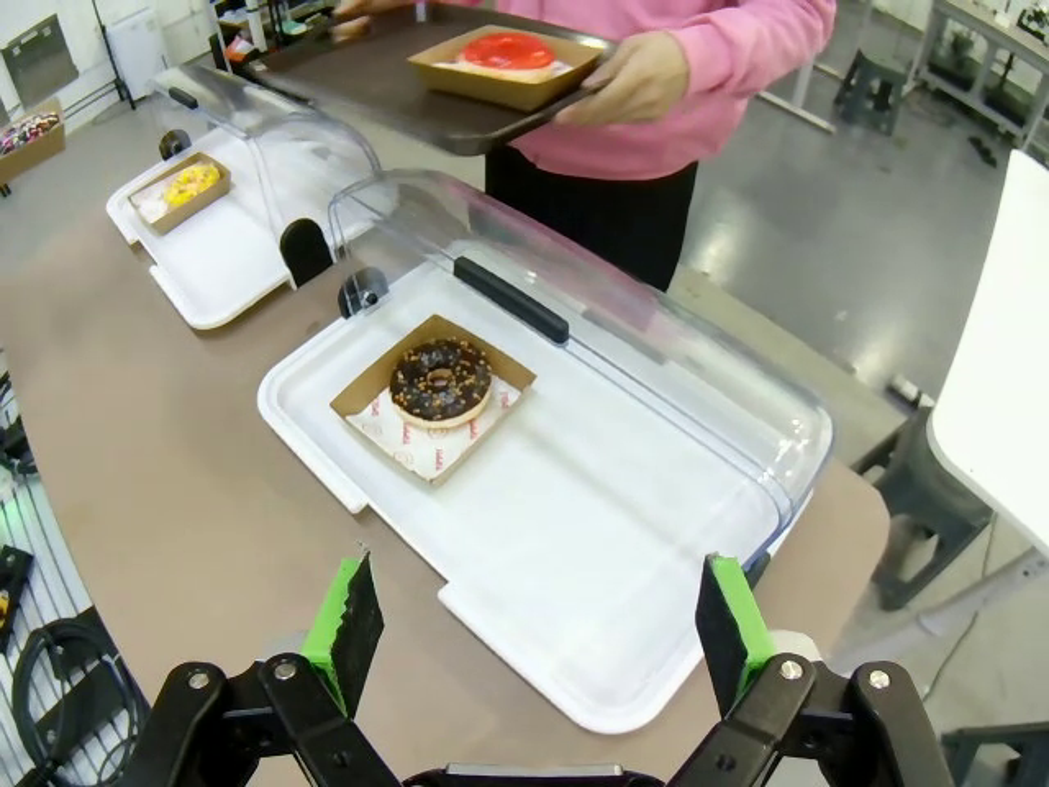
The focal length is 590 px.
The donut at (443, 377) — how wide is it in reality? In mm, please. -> approximately 92 mm
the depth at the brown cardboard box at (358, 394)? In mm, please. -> approximately 532 mm
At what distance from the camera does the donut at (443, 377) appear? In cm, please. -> approximately 53.6 cm
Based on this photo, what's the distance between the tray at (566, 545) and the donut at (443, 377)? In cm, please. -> approximately 18.7 cm
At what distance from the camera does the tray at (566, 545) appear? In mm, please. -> approximately 471 mm
